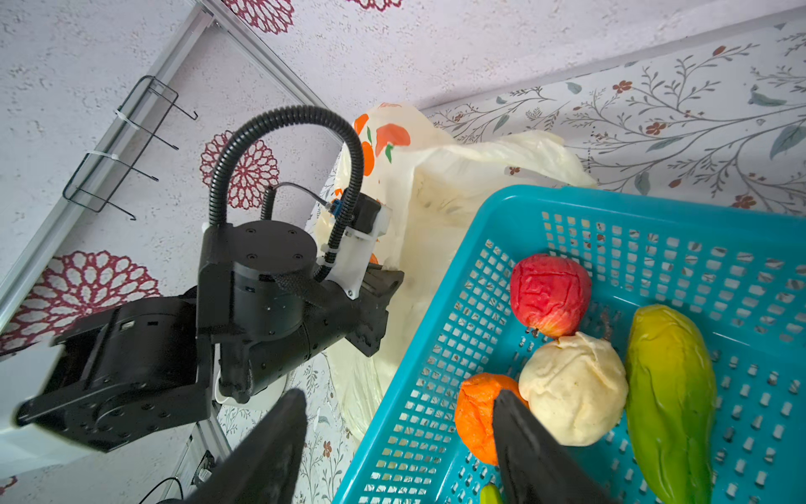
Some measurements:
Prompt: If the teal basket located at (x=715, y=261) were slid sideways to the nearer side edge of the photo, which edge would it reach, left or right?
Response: right

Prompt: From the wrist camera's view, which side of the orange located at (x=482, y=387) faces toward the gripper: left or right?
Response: left

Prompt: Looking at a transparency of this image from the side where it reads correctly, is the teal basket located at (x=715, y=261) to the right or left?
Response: right

